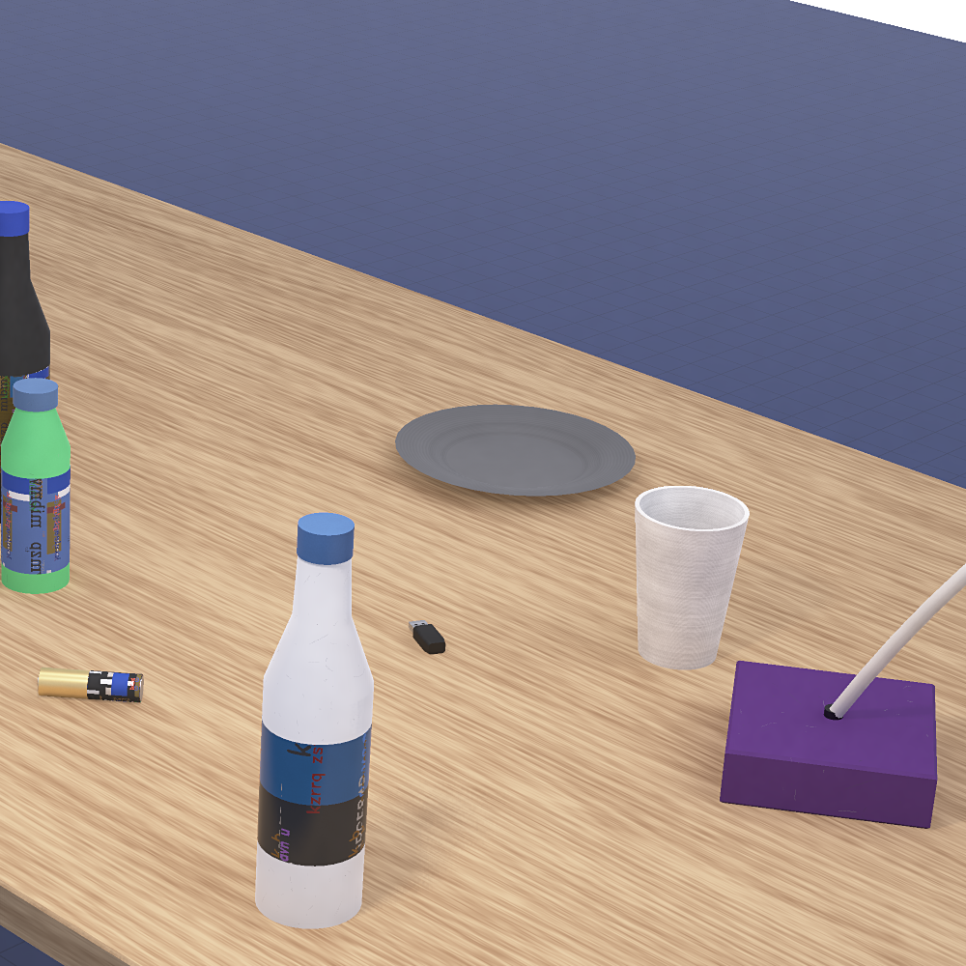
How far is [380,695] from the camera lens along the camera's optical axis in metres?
1.74

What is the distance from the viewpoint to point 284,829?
4.789 feet

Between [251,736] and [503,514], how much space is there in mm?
408

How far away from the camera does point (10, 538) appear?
1838 mm

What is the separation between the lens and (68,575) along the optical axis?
1.86m

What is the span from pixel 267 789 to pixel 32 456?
0.44 meters

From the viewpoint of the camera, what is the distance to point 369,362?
231.4cm

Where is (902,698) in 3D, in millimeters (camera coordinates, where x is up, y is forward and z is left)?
(-137, 1705, -267)

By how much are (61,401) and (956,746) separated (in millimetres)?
826

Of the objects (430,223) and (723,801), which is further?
(430,223)

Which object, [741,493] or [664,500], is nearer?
[664,500]

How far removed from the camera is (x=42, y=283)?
2450 millimetres

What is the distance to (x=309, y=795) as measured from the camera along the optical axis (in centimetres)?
144.8

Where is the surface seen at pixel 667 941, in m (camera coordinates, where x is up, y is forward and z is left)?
(-0.255, 1.493, -0.102)

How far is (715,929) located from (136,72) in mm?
4402

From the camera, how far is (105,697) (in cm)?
170.5

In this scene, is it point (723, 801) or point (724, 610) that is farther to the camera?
point (724, 610)

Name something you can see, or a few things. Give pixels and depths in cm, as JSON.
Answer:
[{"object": "battery", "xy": [90, 684], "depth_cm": 170.1}, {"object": "cup", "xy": [685, 572], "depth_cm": 176.9}]
